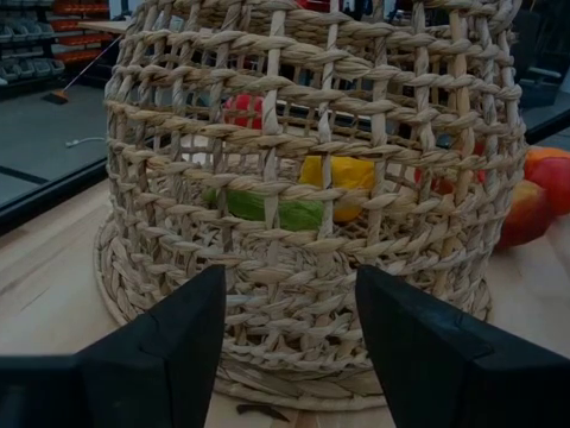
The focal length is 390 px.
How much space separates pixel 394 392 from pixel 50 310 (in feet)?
0.93

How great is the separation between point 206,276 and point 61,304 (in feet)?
0.83

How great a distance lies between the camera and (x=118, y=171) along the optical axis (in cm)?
24.0

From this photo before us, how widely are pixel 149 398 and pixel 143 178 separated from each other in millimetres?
187

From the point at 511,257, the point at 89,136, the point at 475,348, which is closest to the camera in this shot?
the point at 475,348

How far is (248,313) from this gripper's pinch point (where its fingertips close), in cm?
11.5

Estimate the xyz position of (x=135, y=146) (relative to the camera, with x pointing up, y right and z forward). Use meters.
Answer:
(0.039, -0.088, 0.221)

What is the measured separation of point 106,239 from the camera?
35.4 cm

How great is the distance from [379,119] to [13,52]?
4.56 m

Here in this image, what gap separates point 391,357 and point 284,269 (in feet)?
0.38

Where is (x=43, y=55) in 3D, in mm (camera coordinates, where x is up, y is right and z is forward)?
(1635, -2490, 3790)

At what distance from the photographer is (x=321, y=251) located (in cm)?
19.6

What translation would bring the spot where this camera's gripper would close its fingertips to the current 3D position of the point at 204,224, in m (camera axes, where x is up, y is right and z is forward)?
(0.015, -0.047, 0.096)

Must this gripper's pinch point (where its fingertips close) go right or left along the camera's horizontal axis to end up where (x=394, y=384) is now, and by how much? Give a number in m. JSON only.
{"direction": "right", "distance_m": 0.021}

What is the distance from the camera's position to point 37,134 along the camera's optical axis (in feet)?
9.29

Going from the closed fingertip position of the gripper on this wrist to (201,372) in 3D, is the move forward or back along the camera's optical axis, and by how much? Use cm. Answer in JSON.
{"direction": "back", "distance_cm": 3.3}

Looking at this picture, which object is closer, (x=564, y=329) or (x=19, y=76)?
(x=564, y=329)

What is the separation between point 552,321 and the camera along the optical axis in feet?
1.14

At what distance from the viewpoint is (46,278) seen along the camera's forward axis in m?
0.31

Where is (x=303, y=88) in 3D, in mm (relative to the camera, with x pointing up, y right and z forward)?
(60, 8, 186)

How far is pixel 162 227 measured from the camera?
0.731ft

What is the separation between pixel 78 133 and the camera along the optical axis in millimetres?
2934

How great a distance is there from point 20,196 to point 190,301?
40.3cm

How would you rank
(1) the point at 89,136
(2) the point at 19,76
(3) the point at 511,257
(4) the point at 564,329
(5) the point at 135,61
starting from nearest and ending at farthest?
1. (5) the point at 135,61
2. (4) the point at 564,329
3. (3) the point at 511,257
4. (1) the point at 89,136
5. (2) the point at 19,76

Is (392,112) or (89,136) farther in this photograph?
(89,136)

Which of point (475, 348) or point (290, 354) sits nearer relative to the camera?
point (475, 348)

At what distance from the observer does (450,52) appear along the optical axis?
202 millimetres
